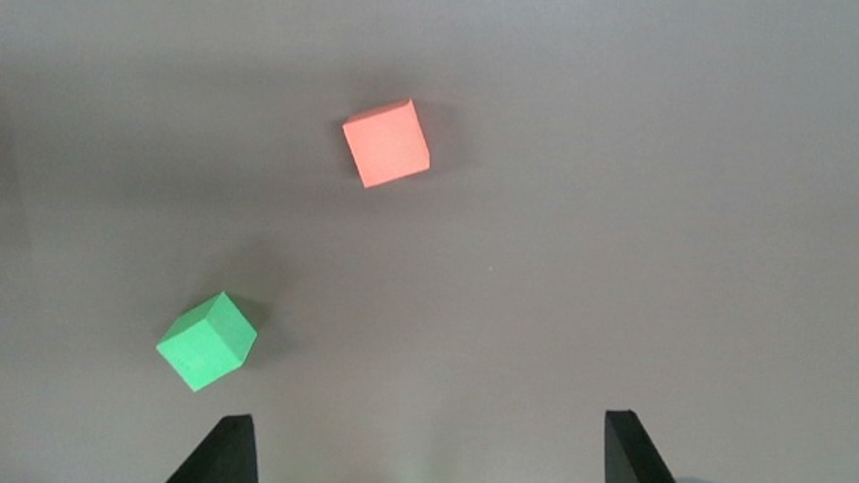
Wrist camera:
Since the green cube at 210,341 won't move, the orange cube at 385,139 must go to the left in the image to meet it.
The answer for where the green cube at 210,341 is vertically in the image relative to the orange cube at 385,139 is down.
